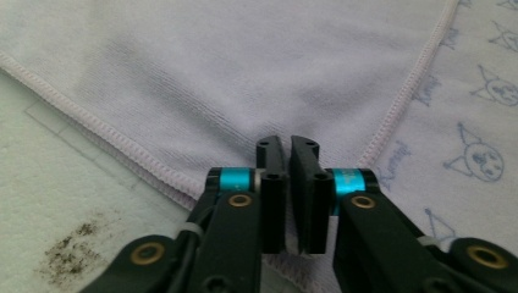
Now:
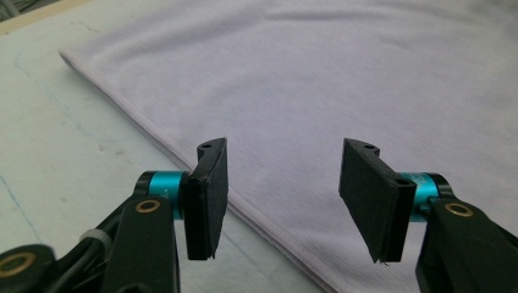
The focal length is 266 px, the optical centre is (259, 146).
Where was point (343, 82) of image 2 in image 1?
out of view
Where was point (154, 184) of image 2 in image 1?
on the gripper
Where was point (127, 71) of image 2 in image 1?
out of view
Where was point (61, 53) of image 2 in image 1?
out of view
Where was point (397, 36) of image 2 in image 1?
out of view
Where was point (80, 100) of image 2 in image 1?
out of view
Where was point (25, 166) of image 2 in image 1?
out of view
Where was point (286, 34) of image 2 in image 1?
out of view
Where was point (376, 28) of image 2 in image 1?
out of view
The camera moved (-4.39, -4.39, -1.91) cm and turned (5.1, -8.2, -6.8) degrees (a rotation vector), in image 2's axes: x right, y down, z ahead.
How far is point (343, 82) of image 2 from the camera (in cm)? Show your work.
In image 1: out of view, so can't triangulate
Estimated depth ≈ 21.4 cm
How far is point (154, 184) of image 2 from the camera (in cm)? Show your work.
In image 1: it moves with the camera, so can't triangulate
Estimated depth ≈ 7.9 cm
